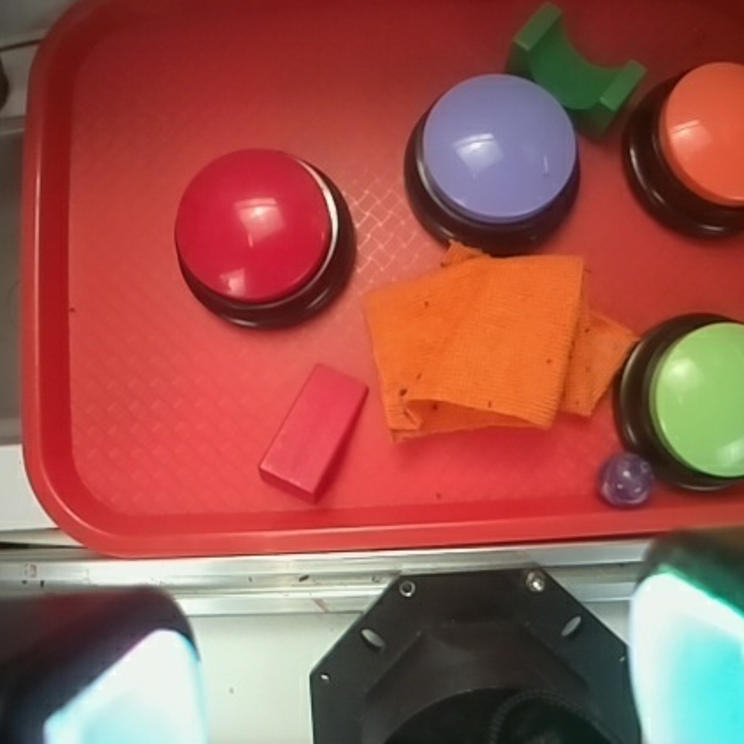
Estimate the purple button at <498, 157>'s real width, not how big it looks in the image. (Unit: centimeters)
It's about 7.8 centimeters across.

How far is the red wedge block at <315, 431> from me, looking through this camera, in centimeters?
Somewhere near 29.1 centimeters.

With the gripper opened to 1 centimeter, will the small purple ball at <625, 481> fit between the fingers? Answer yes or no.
no

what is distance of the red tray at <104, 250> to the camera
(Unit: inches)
The red tray at <104, 250> sits about 12.0 inches away.

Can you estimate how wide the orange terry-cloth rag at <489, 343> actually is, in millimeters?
78 millimeters wide.

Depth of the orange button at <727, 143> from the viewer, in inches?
It's about 10.5 inches away.

